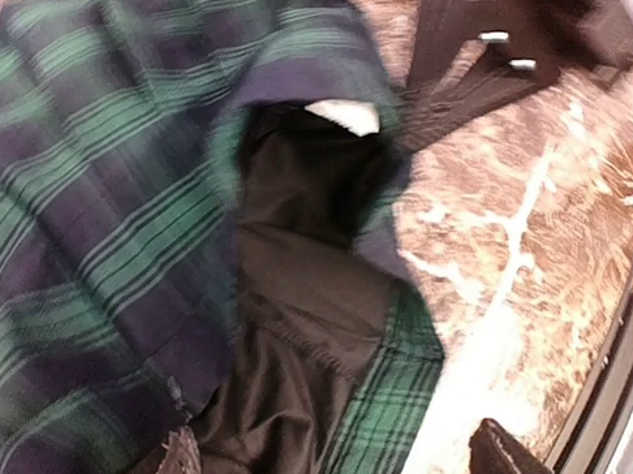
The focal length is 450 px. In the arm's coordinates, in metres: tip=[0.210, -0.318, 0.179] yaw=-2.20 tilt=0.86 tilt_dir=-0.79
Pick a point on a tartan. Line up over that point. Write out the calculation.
Tartan: at (81, 132)
Spot straight below the gripper: (288, 422)
Gap right in the picture ≈ -0.136 m
Gap up in the picture ≈ 0.161 m
Picture right, in the arm's axes = (cos(yaw), sin(yaw)) = (cos(-2.20), sin(-2.20)) = (-0.589, -0.808)
Picture up, in the arm's axes = (-sin(yaw), cos(yaw)) = (0.808, -0.589)
Move = gap right × picture right + gap up × picture up = -0.136 × (-0.589, -0.808) + 0.161 × (0.808, -0.589) = (0.210, 0.015) m
Target = tip + move = (0.210, -0.318) + (0.210, 0.015) = (0.420, -0.303) m
Distance to move = √(0.210² + 0.015²) = 0.211 m
Lined up already (within 0.02 m)? 0.211 ≥ 0.02, so no
